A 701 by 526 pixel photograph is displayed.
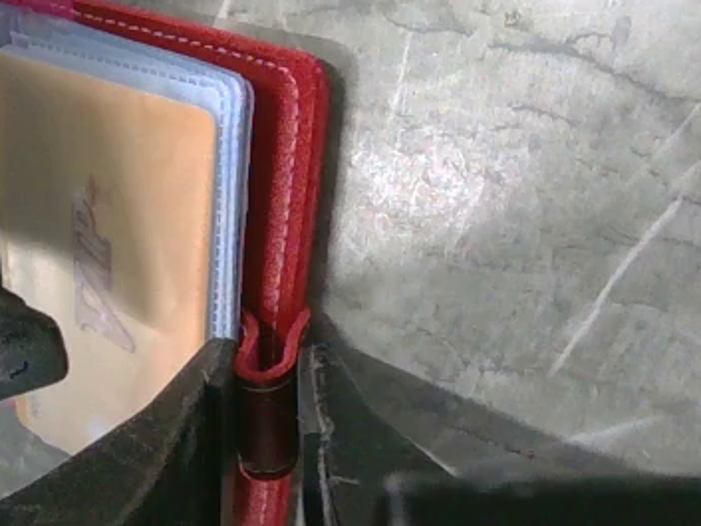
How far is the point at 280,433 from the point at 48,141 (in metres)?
0.07

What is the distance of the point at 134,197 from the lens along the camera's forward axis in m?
0.15

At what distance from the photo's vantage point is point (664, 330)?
0.12 metres

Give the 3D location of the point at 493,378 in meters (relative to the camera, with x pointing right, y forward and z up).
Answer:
(0.022, 0.135, -0.018)

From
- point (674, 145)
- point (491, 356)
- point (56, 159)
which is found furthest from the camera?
point (56, 159)

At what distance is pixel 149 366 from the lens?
0.526ft

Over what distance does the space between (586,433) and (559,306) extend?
2.0 centimetres

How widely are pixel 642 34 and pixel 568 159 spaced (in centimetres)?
1.9

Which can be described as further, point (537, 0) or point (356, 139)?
point (356, 139)

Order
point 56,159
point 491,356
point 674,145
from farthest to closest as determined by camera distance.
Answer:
1. point 56,159
2. point 491,356
3. point 674,145

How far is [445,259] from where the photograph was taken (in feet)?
0.44

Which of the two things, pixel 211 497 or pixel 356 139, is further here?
pixel 356 139

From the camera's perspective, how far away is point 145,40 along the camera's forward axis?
15.0 cm

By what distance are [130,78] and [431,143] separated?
2.07 inches

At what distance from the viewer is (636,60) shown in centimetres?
10.9

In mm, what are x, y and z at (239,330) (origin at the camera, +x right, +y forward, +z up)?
(-20, 150, -12)

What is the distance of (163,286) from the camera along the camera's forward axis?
0.495 ft

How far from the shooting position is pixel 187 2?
0.480ft

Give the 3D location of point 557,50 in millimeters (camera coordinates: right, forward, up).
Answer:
(27, 114, 28)

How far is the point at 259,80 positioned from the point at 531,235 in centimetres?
4.9

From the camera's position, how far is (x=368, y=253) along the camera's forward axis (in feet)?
0.46

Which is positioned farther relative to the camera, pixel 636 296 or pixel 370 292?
pixel 370 292

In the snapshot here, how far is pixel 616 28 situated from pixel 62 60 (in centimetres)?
9.5
